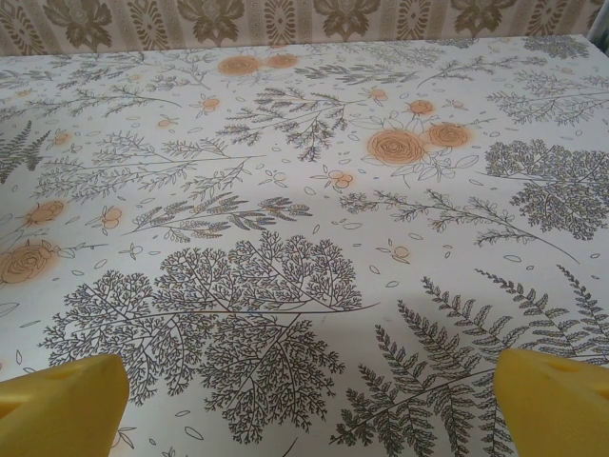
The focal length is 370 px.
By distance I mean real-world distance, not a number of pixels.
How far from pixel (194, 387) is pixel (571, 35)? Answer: 45.9 centimetres
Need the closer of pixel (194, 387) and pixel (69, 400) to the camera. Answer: pixel (69, 400)
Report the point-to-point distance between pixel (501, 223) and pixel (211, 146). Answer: 19.9 centimetres
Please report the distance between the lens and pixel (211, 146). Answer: 27.1 centimetres
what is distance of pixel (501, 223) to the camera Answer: 21.4 centimetres
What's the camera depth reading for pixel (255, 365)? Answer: 16.6 centimetres
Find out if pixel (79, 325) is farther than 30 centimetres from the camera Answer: no
